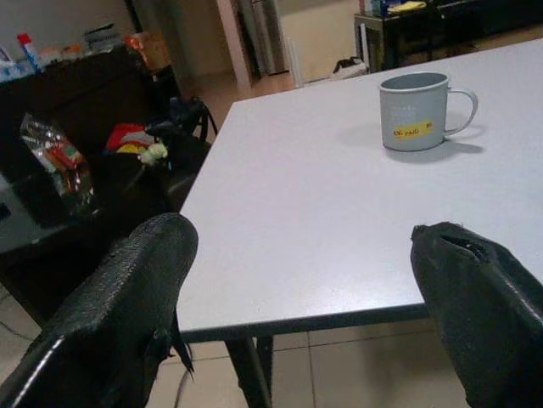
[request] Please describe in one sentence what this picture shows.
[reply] Two dark gripper fingers extend towards a white table bearing a grey mug with a yellow label, with a cluttered dark surface to the left and a tiled floor below.
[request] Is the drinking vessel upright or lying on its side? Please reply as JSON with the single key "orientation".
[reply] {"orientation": "upright"}
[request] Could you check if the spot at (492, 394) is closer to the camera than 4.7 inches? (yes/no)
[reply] yes
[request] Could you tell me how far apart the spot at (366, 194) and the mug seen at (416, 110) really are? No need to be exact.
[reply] ~5 inches
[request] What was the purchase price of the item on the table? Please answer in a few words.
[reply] The photo cannot tell.
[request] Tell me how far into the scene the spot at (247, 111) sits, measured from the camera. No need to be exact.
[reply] ~29 inches
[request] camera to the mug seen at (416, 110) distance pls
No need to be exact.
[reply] ~16 inches
